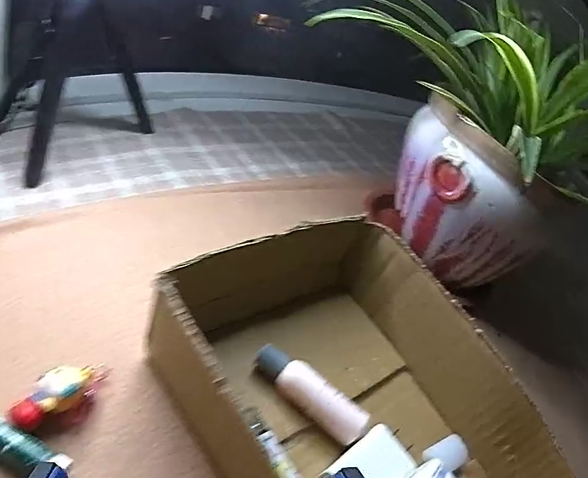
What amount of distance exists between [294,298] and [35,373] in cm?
17.4

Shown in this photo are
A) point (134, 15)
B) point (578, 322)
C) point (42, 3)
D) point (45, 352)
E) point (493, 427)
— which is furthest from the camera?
point (578, 322)

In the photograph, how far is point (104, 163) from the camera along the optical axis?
0.363 metres

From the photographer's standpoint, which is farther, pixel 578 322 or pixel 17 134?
pixel 578 322

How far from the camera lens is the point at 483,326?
0.389m

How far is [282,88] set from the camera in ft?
1.976

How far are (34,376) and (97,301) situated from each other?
0.214ft

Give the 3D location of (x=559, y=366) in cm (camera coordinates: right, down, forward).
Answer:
(29.6, 11.3, 40.9)

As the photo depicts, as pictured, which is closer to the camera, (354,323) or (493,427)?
(493,427)

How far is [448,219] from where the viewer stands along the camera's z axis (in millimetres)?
337

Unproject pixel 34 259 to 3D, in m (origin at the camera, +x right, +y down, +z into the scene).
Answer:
(-0.166, 0.007, 0.255)

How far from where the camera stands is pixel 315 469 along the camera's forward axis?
218 millimetres

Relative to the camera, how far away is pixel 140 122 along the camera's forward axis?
0.415 meters

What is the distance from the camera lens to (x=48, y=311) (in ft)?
0.756

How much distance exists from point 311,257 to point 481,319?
208 mm

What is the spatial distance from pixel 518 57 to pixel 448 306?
6.39 inches

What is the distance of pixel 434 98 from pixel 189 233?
0.745 ft

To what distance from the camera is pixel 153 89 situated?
48.2 centimetres

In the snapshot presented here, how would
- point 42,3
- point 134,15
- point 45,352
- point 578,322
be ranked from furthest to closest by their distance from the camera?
point 578,322 > point 134,15 > point 42,3 > point 45,352

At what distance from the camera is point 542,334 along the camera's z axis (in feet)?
1.422

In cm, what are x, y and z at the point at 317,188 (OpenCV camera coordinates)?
(2.4, -5.1, 44.7)

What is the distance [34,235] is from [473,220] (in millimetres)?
317

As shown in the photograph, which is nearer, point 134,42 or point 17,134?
point 17,134
